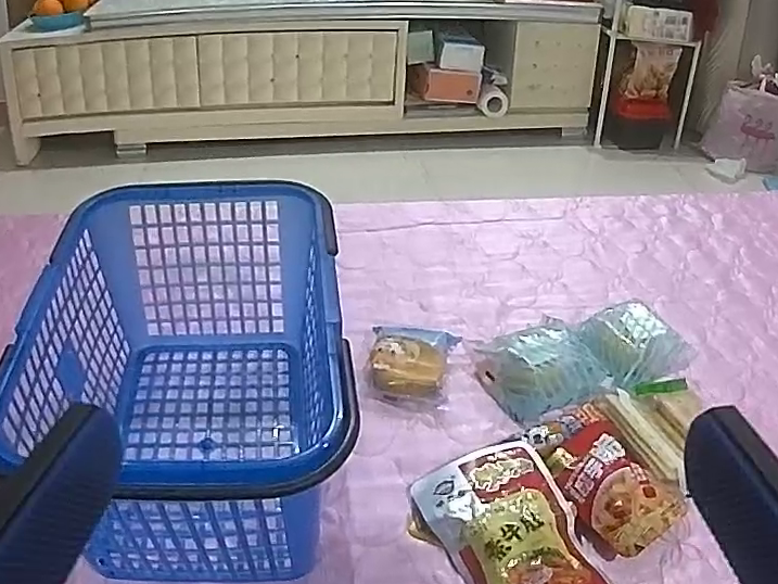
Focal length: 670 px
If x increases rightward in the image, is the image x of the big red pouch near (x=525, y=554) minus the image x of the cracker pack negative or positive?
negative
After a 90-degree clockwise rotation of the image, is the big red pouch near (x=525, y=554) positioned above or below the cracker pack?
above
Drag the blue basket near (x=183, y=369) horizontally toward the nearest side edge of the frame. Which of its sides is at the front, right or left?
left
Which has fewer pixel columns between it and the image's right edge: the small bun packet near (x=411, y=364) or the smaller red pouch near (x=612, y=489)?
the smaller red pouch
